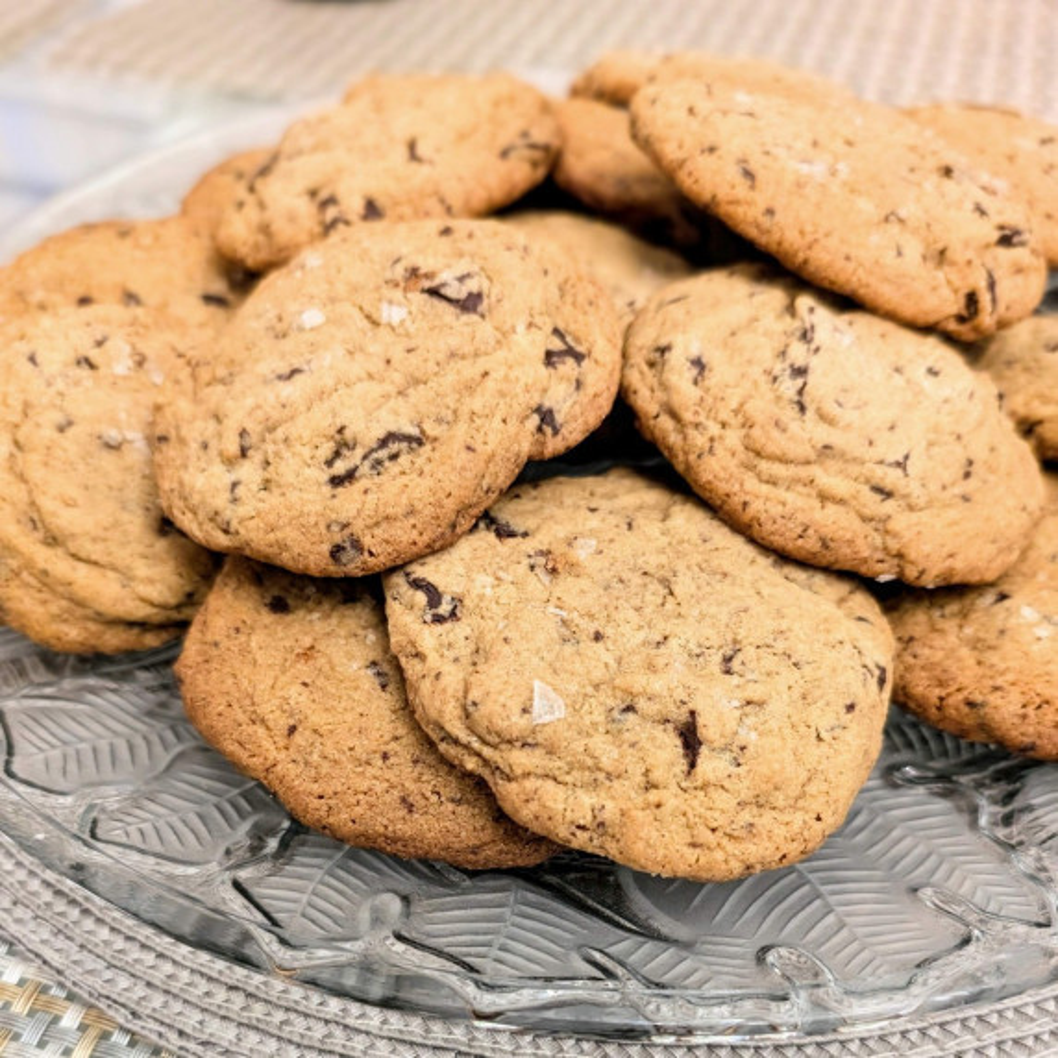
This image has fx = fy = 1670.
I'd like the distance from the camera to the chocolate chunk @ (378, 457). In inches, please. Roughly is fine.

10 in

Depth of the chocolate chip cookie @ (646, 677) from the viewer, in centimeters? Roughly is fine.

24 cm

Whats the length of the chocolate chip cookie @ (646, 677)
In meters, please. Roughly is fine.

0.08 m

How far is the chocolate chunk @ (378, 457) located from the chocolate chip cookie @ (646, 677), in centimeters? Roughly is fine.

5 cm

